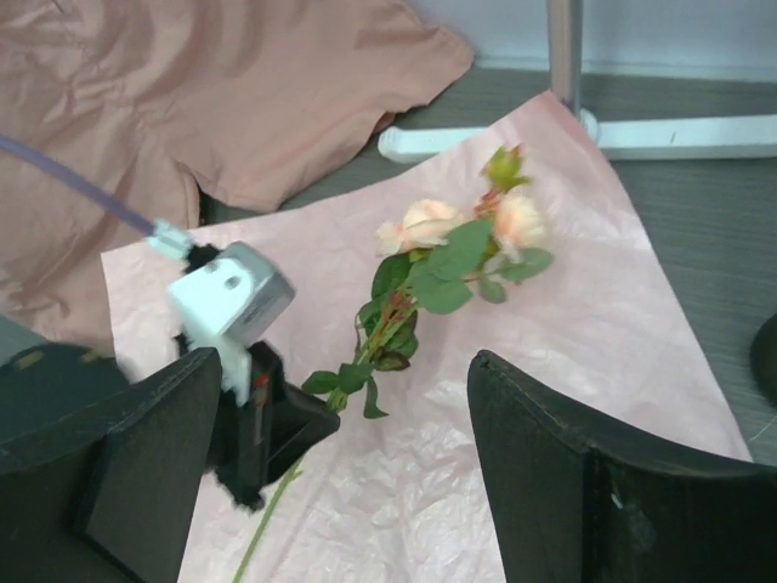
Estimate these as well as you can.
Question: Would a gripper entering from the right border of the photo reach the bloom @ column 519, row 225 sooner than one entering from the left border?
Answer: Yes

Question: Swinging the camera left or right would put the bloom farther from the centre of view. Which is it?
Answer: Left

